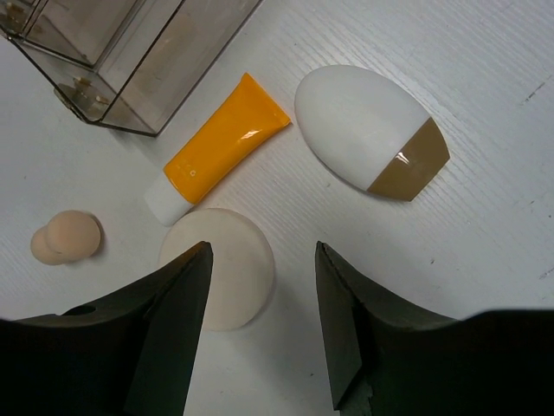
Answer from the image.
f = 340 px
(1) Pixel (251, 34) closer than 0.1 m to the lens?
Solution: No.
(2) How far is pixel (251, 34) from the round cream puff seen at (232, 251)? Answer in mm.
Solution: 152 mm.
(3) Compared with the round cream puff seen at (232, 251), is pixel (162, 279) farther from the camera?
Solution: No.
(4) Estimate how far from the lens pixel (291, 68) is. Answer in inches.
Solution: 9.0 in.
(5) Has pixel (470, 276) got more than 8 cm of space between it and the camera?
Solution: Yes.
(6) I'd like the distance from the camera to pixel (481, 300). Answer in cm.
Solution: 20.7 cm.
